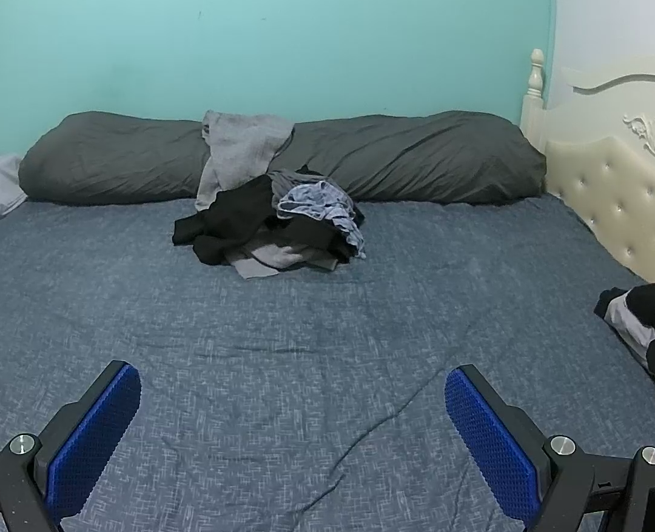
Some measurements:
Depth-wise, of point x=562, y=317 and point x=516, y=121, the nearer is point x=562, y=317.
Of the pair point x=226, y=236 and point x=515, y=134, the one farther out is point x=515, y=134.
Measured from the camera, point x=23, y=225 is 33.4 inches away.
In the real scene, point x=226, y=236 and point x=23, y=225 are separated by 27.2 inches, point to point.
Point x=296, y=2 lies at roughly 41.1 inches from the camera.
The distance between the camera and point x=423, y=437 comes out to 19.5 inches.
Straight-line distance, point x=296, y=2 to point x=515, y=134: 35.1 inches.
